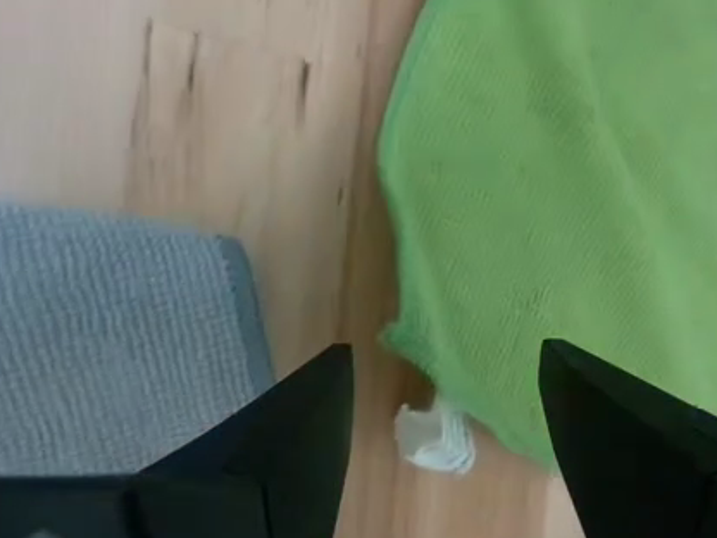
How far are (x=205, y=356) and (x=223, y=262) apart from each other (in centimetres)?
2.0

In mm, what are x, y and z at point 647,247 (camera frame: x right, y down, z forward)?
(99, -7, 185)

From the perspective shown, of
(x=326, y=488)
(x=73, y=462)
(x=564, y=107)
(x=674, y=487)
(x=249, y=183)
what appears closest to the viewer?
(x=674, y=487)

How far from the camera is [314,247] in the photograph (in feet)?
0.467

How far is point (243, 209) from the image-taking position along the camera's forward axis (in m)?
0.136

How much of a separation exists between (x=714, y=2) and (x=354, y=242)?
16.9cm

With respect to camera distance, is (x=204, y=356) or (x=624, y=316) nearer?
(x=204, y=356)

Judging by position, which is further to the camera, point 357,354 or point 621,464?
point 357,354

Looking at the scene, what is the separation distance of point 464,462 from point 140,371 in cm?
8.9

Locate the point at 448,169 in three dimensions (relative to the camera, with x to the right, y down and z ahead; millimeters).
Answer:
(26, -28, 156)

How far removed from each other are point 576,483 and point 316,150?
96 millimetres

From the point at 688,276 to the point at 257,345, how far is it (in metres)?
0.158

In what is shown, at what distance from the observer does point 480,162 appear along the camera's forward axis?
6.31 inches

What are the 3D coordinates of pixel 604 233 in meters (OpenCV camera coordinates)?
(0.081, -0.012, 0.178)

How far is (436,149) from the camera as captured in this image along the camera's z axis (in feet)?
0.508

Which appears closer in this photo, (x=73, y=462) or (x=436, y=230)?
(x=73, y=462)

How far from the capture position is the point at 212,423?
11.9 cm

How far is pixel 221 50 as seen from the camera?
134 millimetres

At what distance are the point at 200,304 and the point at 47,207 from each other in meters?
0.039

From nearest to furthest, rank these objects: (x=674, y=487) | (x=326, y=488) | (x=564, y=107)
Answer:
1. (x=674, y=487)
2. (x=326, y=488)
3. (x=564, y=107)

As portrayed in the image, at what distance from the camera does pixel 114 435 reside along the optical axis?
4.43 inches

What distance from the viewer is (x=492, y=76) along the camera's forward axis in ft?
0.529

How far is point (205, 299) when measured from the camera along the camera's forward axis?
11.8cm
